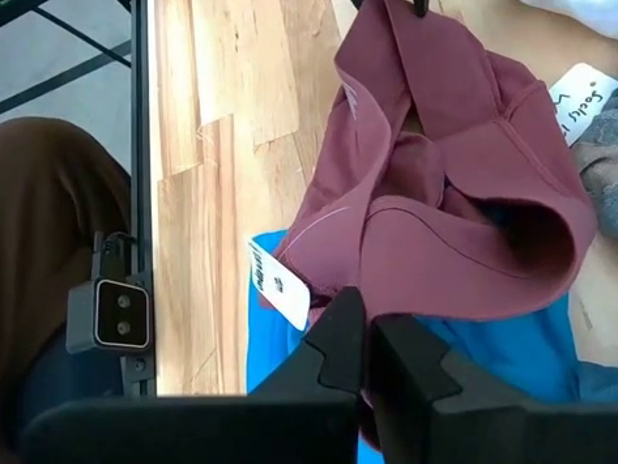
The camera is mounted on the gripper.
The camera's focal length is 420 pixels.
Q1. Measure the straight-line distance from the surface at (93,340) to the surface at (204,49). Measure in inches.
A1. 10.5 in

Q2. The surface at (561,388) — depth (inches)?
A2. 7.3 in

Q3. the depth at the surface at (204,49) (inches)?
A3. 15.2 in

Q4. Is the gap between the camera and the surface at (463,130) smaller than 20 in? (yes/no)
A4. Yes

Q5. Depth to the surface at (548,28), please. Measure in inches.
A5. 10.6 in

